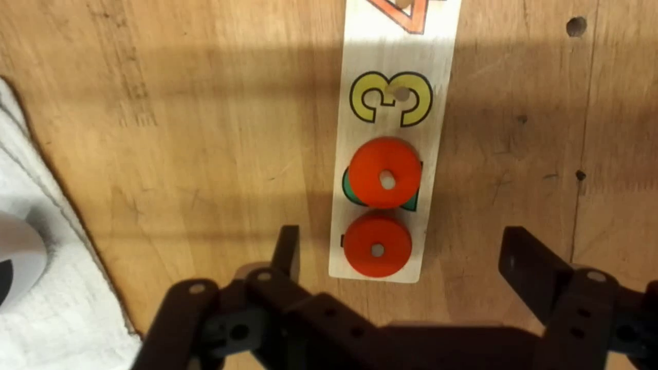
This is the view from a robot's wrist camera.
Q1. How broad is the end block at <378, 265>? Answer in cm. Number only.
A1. 3.7

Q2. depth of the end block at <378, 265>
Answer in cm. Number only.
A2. 20.6

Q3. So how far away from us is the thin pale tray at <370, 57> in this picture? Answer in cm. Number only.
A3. 19.4

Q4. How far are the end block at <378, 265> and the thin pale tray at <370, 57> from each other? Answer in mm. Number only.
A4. 111

